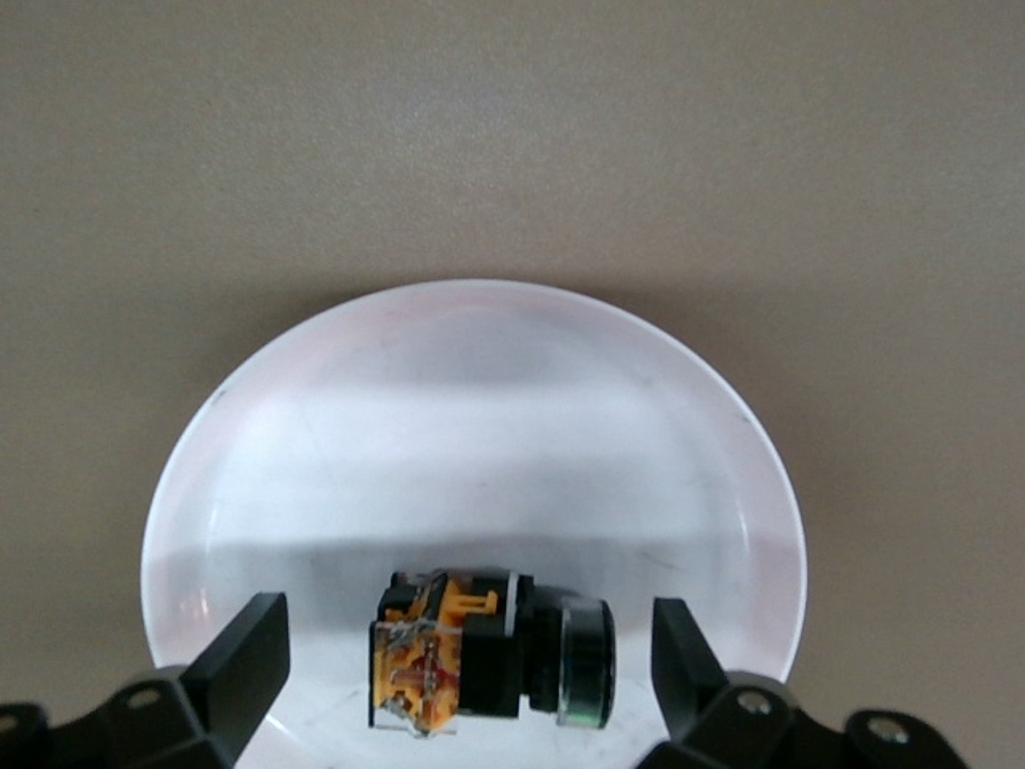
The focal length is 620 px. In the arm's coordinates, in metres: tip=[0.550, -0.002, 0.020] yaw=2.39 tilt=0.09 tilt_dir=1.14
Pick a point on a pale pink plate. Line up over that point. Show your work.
Pale pink plate: at (482, 415)
Spot straight below the gripper: (477, 578)
Offset right in the image ≈ 0.003 m
Offset up in the image ≈ 0.047 m
Image right, in the arm's axes = (cos(yaw), sin(yaw)) = (cos(2.39), sin(2.39)) = (-0.731, 0.683)
Image up, in the arm's axes = (-sin(yaw), cos(yaw)) = (-0.683, -0.731)
Move = offset right × image right + offset up × image up = 0.003 × (-0.731, 0.683) + 0.047 × (-0.683, -0.731) = (-0.034, -0.032) m
New position = tip + move = (0.550, -0.002) + (-0.034, -0.032) = (0.516, -0.034) m
Distance to move = √((-0.034)² + (-0.032)²) = 0.047 m
Already lined up (within 0.02 m)? 0.047 ≥ 0.02, so no
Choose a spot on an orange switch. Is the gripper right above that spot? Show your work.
Orange switch: at (489, 649)
Spot straight below the gripper: (477, 578)
Offset right in the image ≈ 0.004 m
Offset up in the image ≈ -0.011 m
Image right, in the arm's axes = (cos(yaw), sin(yaw)) = (cos(2.39), sin(2.39)) = (-0.731, 0.683)
Image up, in the arm's axes = (-sin(yaw), cos(yaw)) = (-0.683, -0.731)
Move = offset right × image right + offset up × image up = 0.004 × (-0.731, 0.683) + (-0.011) × (-0.683, -0.731) = (0.005, 0.011) m
New position = tip + move = (0.550, -0.002) + (0.005, 0.011) = (0.555, 0.009) m
Distance to move = √(0.005² + 0.011²) = 0.012 m
Lined up (within 0.02 m)? 0.012 < 0.02, so yes
